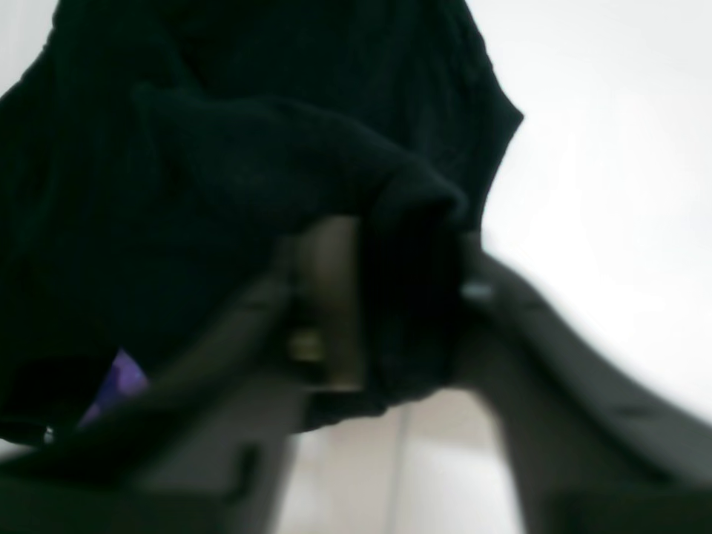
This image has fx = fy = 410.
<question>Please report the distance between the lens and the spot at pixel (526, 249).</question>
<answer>Close to 0.132 meters.</answer>
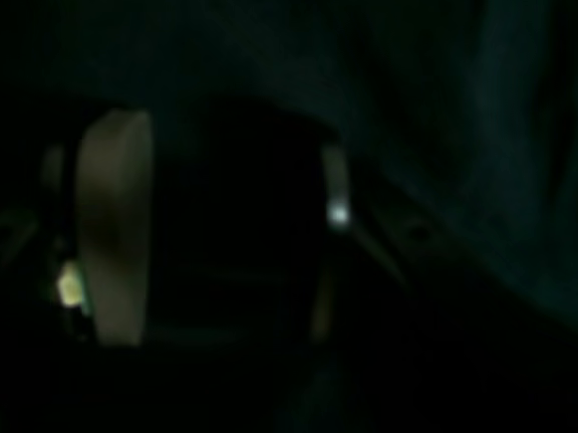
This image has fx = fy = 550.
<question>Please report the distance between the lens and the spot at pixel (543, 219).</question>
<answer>Close to 0.115 meters.</answer>
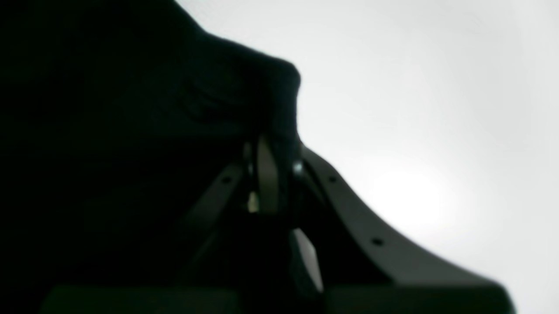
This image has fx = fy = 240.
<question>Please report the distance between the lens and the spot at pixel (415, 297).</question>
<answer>Close to 0.036 meters.</answer>
